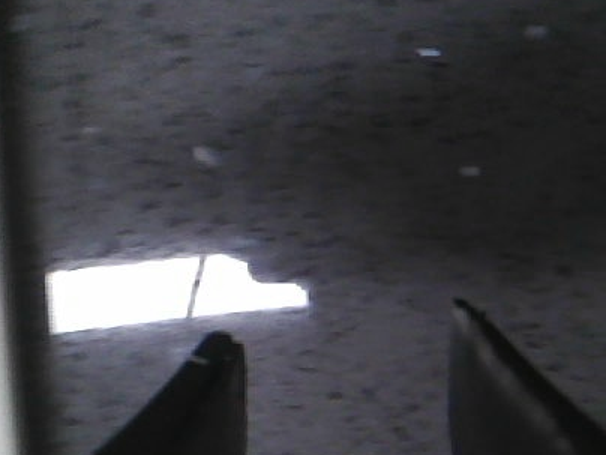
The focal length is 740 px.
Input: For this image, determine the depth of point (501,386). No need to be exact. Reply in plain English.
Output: That's 0.09 m.
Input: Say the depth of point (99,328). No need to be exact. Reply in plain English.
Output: Approximately 0.20 m.
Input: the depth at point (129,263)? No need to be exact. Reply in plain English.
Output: That's 0.20 m.
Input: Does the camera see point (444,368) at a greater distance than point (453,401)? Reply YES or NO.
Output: YES.
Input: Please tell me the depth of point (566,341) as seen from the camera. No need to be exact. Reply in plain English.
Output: That's 0.20 m.
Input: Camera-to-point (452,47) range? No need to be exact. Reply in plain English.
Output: Depth: 0.18 m.
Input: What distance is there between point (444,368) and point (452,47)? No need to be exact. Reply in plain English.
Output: They're about 0.08 m apart.
